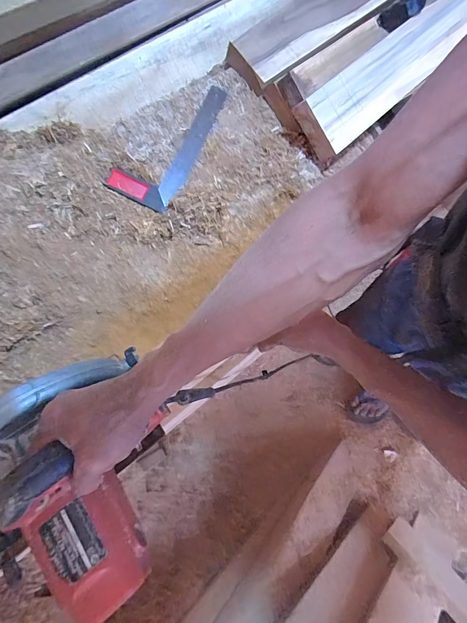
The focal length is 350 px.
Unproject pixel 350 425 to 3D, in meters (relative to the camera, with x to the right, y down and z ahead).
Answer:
(0.407, 0.377, 1.304)

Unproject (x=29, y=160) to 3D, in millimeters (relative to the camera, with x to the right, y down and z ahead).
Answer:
(-351, -265, 553)

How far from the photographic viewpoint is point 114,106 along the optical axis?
649mm

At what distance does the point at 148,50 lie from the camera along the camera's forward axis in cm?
63.7

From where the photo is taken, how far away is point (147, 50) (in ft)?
2.091

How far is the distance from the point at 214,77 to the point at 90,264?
458 mm

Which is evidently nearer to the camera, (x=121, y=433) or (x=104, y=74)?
(x=121, y=433)

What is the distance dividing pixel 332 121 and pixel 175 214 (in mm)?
323

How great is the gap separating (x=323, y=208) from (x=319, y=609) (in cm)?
93.6

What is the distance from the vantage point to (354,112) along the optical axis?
59.1cm

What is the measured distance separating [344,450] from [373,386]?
0.937m

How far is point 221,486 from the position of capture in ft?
3.591

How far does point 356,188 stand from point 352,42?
1.883ft

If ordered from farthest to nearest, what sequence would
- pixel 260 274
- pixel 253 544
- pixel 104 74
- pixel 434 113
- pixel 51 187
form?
pixel 253 544 > pixel 104 74 > pixel 51 187 > pixel 260 274 > pixel 434 113

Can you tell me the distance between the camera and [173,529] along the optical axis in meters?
0.923

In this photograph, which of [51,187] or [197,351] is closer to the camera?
[197,351]

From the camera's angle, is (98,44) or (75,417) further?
(98,44)

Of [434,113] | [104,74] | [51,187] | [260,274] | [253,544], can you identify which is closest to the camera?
[434,113]

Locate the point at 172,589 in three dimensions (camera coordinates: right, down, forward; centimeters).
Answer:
(-14.1, 60.5, 86.3)

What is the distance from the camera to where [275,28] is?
64.6 centimetres

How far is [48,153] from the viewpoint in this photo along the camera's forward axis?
0.568 meters

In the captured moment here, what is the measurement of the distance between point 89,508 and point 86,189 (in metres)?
0.470

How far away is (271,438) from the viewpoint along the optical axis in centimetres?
128.5
